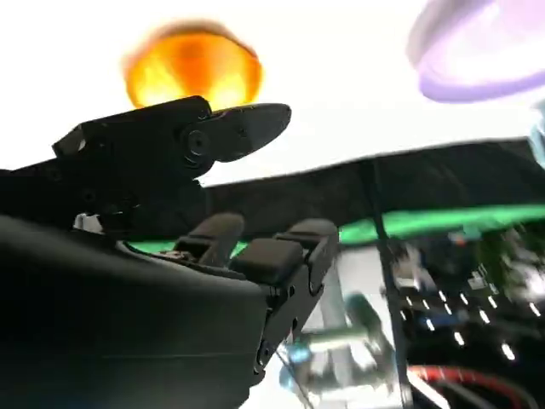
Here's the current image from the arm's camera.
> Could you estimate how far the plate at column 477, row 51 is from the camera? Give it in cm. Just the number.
28.1
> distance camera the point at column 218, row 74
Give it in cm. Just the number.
24.9
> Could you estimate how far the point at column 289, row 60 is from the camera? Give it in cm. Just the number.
26.9
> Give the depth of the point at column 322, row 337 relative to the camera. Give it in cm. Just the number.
134.7
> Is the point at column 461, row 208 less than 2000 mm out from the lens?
Yes.
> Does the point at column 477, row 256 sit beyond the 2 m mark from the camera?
Yes.
